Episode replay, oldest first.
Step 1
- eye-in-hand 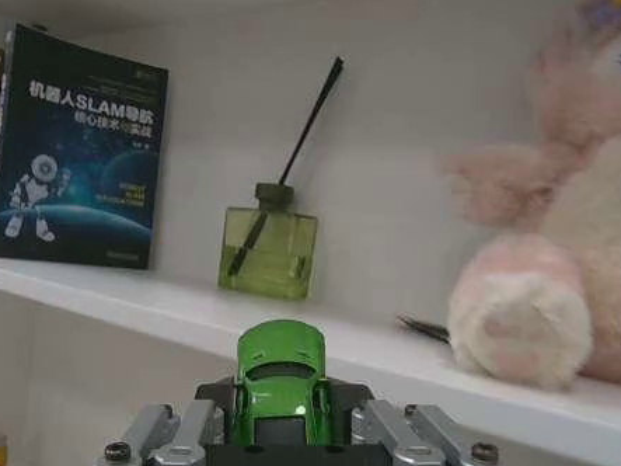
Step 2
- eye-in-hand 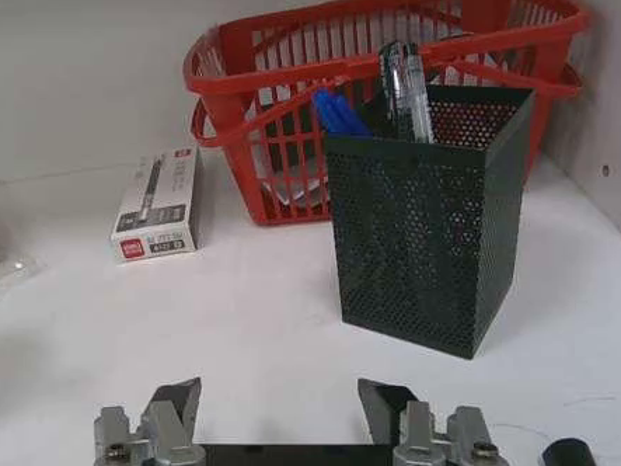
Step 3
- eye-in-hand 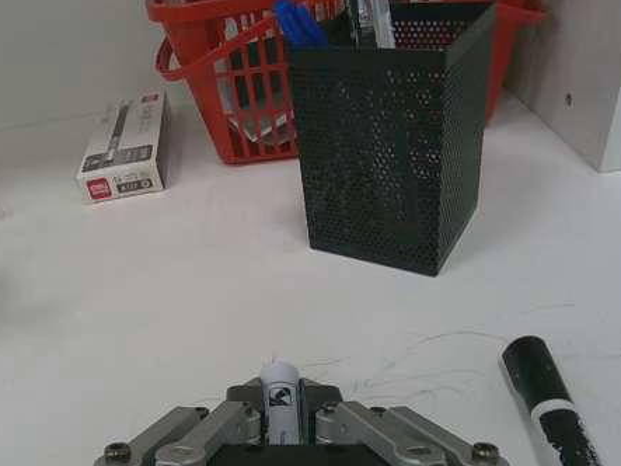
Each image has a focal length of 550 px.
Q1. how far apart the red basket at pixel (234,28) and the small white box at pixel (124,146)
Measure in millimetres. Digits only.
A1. 124

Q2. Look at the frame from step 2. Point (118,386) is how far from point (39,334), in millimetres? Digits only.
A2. 82

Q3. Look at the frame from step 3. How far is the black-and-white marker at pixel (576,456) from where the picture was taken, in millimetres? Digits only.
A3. 175

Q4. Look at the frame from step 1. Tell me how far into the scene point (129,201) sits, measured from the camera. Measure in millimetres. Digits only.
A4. 668

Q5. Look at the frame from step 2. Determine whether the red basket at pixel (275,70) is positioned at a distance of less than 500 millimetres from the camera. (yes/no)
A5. yes

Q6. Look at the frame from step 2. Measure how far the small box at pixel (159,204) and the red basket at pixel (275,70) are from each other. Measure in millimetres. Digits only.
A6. 143

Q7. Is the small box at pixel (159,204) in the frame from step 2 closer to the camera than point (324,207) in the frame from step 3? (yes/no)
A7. no

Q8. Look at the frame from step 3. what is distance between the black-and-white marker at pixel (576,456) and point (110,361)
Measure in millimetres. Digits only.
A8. 192

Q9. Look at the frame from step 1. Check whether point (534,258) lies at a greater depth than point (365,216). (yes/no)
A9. no

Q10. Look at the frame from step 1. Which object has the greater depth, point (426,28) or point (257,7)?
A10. point (257,7)

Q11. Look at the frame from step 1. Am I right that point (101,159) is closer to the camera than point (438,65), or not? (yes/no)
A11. no

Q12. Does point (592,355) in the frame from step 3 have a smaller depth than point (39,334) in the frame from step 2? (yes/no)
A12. yes

